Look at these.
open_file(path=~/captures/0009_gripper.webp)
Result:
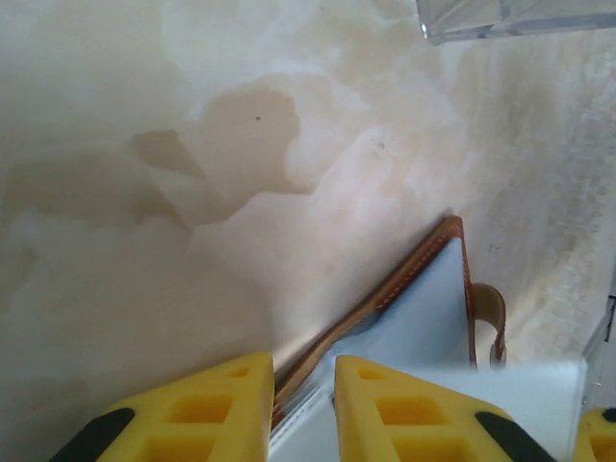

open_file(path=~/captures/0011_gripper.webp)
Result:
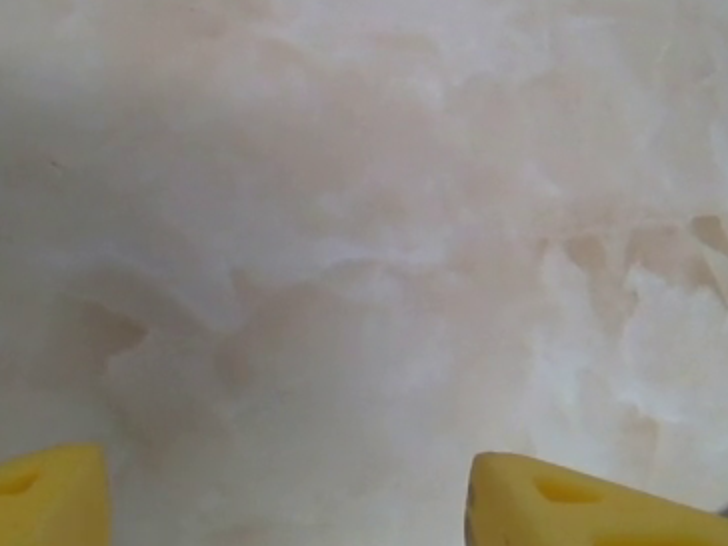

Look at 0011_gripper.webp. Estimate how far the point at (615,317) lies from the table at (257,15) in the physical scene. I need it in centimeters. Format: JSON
{"estimate_cm": 9.3}
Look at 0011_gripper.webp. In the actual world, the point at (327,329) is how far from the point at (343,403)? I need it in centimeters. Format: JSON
{"estimate_cm": 1.3}
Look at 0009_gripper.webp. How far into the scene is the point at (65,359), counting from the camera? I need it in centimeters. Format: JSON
{"estimate_cm": 6.6}
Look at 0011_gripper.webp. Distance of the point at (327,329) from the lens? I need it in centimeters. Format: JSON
{"estimate_cm": 13.5}
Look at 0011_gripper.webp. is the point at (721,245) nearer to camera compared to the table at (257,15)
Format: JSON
{"estimate": false}
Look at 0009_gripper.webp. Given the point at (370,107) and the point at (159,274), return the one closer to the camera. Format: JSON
{"estimate": "point at (159,274)"}
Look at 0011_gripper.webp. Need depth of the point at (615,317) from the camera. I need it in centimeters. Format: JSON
{"estimate_cm": 16.6}
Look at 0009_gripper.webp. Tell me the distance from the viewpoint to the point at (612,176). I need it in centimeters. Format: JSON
{"estimate_cm": 37.7}
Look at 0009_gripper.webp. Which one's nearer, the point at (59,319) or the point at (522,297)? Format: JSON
{"estimate": "point at (59,319)"}
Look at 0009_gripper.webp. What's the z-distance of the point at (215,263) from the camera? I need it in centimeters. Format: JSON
{"estimate_cm": 8.3}
